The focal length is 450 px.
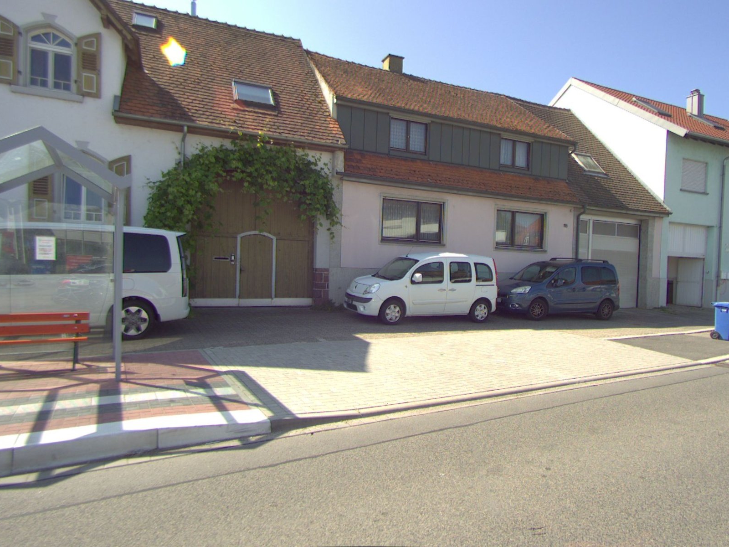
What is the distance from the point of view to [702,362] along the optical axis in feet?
27.4

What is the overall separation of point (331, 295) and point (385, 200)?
3430 millimetres

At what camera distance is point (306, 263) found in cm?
1311

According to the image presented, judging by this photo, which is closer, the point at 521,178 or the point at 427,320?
the point at 427,320

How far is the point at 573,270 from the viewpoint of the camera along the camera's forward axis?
45.3 feet

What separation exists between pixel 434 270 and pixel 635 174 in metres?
12.5

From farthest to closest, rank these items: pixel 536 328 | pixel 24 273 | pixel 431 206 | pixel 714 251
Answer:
pixel 714 251
pixel 431 206
pixel 536 328
pixel 24 273

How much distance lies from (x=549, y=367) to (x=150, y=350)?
6.35 metres

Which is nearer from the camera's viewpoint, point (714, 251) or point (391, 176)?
point (391, 176)

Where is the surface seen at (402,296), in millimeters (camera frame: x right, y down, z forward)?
(945, 540, 11170)

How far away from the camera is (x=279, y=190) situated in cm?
1194

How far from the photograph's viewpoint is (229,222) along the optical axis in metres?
12.3

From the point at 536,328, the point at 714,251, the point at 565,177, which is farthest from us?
the point at 714,251

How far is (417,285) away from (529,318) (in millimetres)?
3872

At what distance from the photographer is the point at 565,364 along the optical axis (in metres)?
7.46

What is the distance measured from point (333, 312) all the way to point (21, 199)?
24.8 feet

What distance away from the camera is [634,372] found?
24.0 feet

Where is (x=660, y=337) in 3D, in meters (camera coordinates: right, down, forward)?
(7.11, 1.47, 10.67)

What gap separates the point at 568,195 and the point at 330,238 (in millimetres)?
9227

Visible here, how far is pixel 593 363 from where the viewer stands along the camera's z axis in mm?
7675

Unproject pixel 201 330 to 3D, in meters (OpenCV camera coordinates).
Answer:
(-3.23, 1.08, 8.94)

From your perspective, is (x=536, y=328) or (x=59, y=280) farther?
(x=536, y=328)

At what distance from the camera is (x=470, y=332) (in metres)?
10.1
